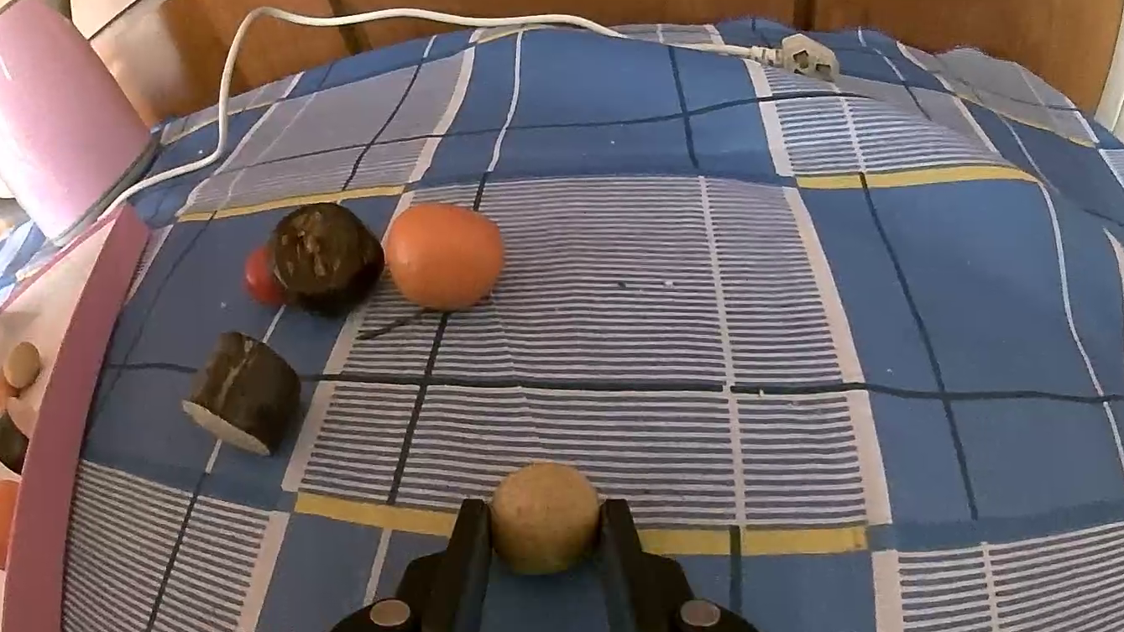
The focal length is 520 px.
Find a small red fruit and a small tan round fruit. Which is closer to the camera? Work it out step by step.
Small red fruit: at (263, 276), depth ≈ 18.4 cm
Small tan round fruit: at (544, 518), depth ≈ 10.9 cm
Compare the depths: 10.9 < 18.4
Closer: small tan round fruit
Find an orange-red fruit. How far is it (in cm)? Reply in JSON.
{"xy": [446, 255], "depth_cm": 15.9}
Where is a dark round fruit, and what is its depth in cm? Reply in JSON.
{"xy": [324, 258], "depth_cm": 17.3}
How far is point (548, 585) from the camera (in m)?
0.12
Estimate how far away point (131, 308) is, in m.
0.22
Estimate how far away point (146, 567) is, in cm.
13.3
